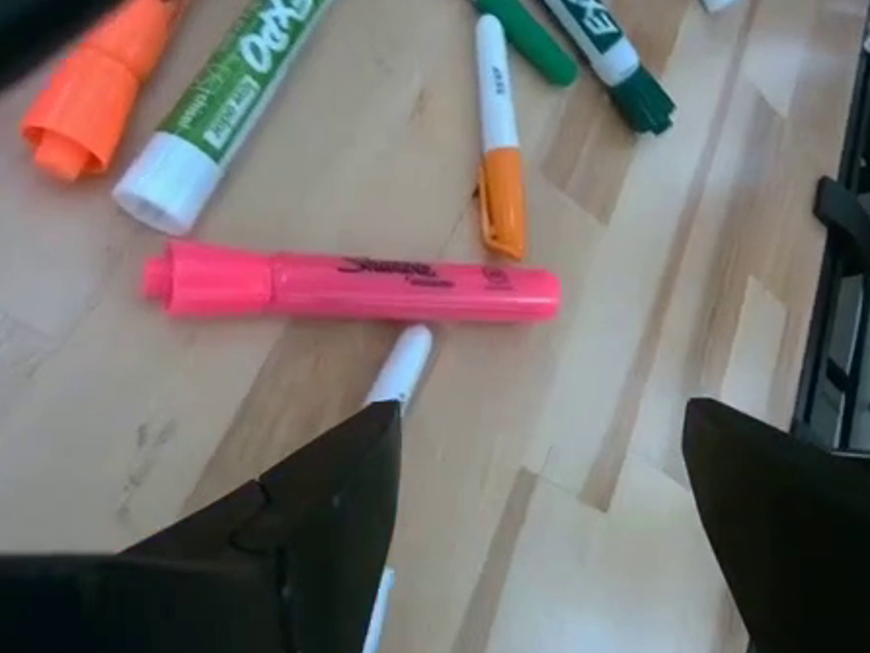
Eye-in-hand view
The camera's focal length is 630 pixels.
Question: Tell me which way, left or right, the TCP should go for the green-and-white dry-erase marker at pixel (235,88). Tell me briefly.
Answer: Looks like left.

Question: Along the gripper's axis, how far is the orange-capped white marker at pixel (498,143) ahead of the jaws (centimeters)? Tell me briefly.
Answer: Something like 12.5 cm.

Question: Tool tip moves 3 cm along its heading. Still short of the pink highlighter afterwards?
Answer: yes

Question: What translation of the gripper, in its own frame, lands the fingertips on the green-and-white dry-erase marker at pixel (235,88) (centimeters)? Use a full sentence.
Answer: Shift 7.4 cm to the left, 5.7 cm up and 7.0 cm forward.

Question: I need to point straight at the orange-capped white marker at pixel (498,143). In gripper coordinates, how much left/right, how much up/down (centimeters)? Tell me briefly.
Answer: Shift 0.8 cm to the left and 3.9 cm up.

